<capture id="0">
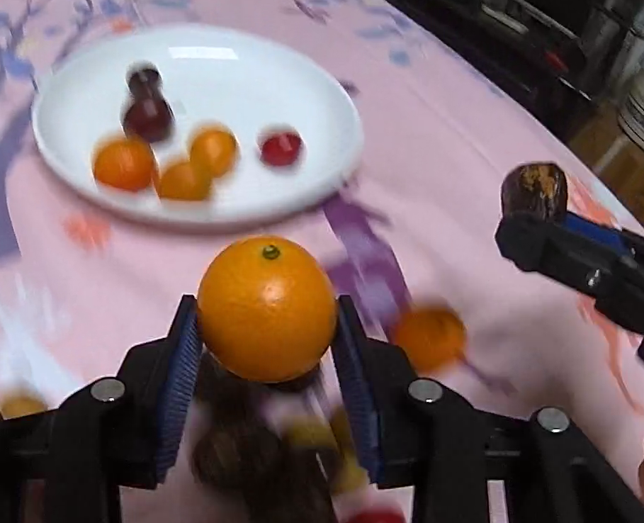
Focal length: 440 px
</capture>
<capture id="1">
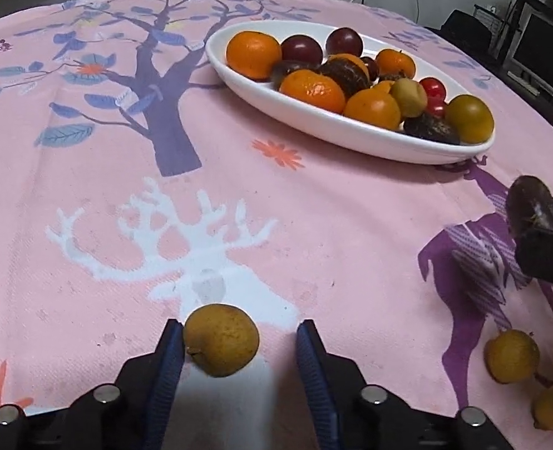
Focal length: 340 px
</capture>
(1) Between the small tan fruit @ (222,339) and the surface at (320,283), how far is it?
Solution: 5.7 cm
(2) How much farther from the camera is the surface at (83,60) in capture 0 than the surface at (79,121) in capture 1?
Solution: 10.5 cm
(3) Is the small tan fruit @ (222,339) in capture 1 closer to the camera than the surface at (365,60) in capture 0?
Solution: Yes
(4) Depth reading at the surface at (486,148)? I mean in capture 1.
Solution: 20.5 cm
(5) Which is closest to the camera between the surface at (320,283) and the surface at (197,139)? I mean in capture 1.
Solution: The surface at (320,283)
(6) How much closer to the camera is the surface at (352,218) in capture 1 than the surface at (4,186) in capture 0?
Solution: 6.2 cm
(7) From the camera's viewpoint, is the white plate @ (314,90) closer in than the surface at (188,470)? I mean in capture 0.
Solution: No
